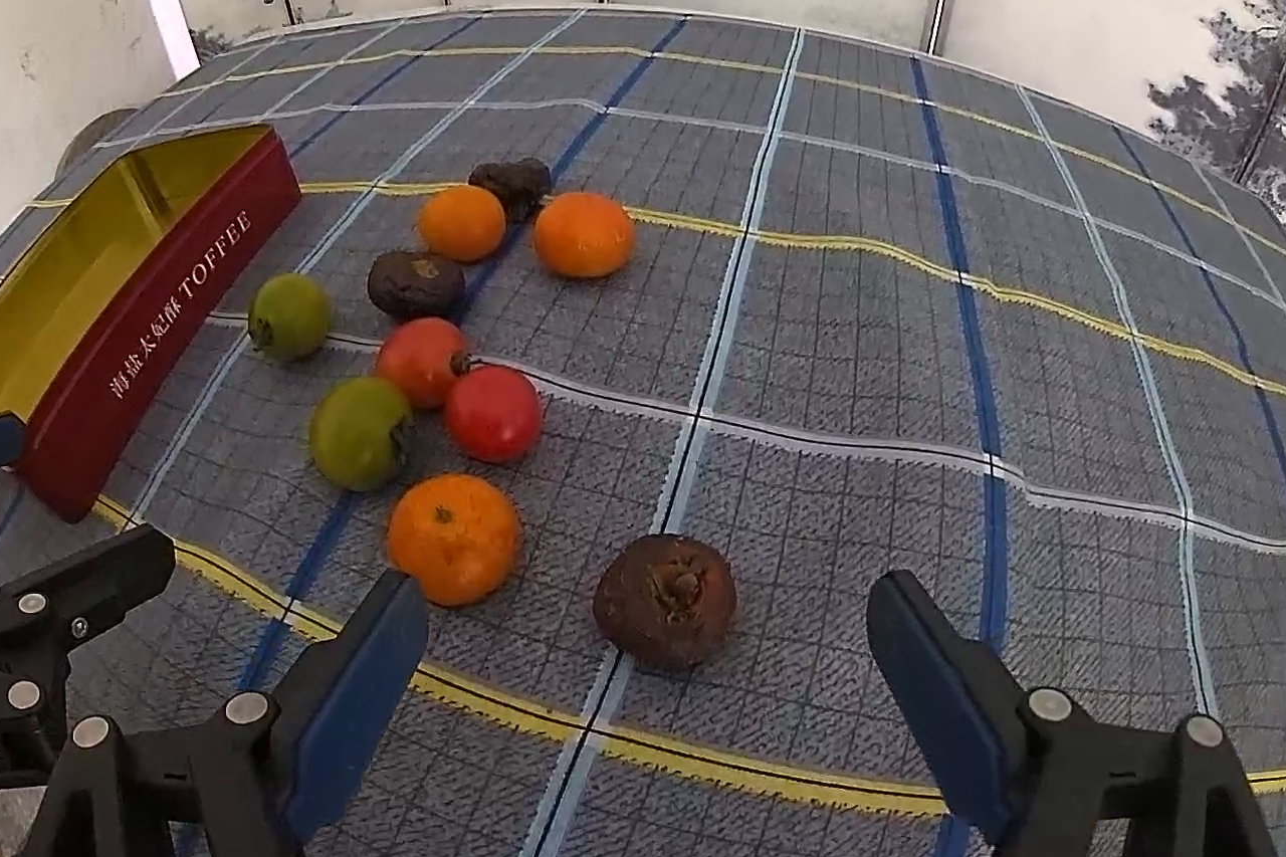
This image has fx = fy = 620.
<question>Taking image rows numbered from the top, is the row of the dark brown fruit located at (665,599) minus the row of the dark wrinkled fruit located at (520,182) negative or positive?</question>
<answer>positive</answer>
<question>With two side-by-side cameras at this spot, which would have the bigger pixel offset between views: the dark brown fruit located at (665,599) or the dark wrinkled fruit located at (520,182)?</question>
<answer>the dark brown fruit</answer>
